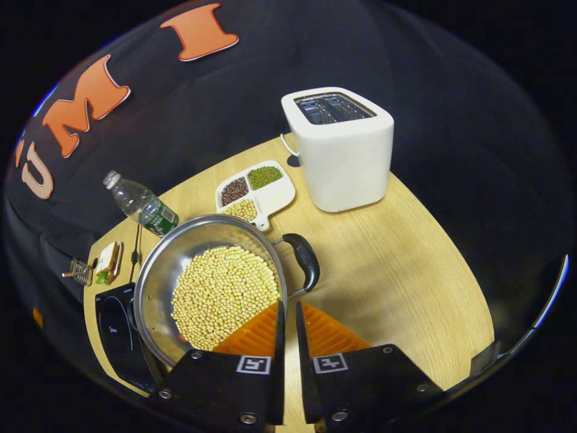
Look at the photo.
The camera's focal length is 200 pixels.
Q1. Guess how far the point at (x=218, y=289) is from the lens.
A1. 239 millimetres

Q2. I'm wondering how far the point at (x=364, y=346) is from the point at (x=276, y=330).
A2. 52 millimetres

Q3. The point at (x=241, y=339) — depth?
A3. 83 millimetres

